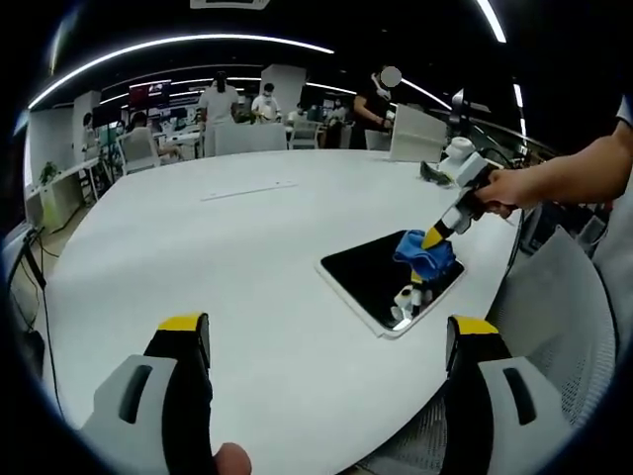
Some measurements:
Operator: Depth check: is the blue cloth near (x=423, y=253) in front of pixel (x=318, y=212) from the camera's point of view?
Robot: Yep.
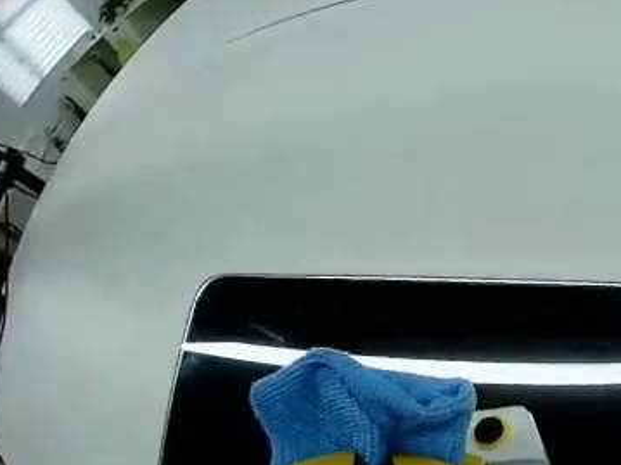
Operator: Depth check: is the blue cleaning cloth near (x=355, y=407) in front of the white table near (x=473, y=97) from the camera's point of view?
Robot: Yep.
